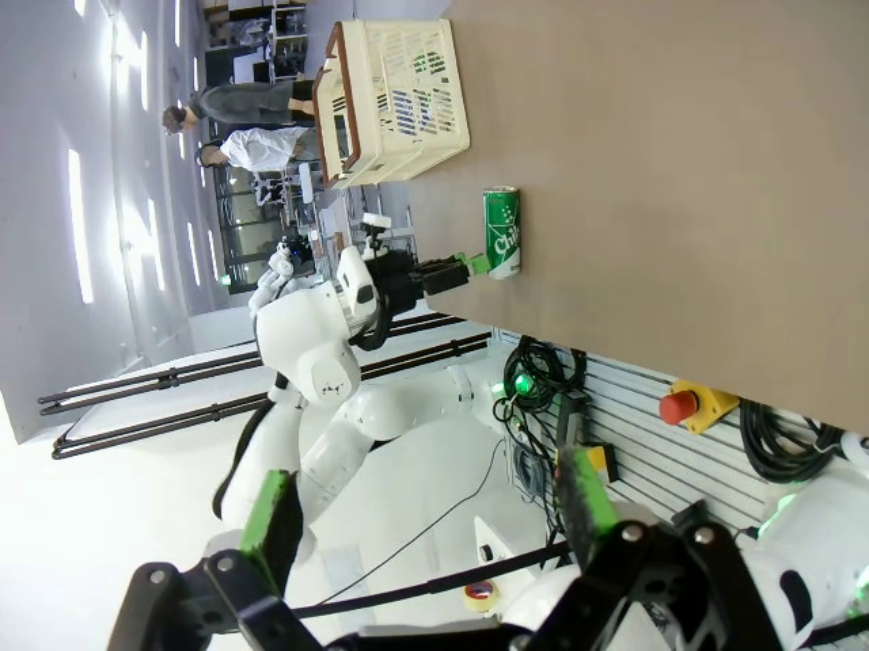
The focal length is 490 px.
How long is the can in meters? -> 0.139
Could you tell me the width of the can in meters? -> 0.053
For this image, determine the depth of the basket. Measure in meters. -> 0.745
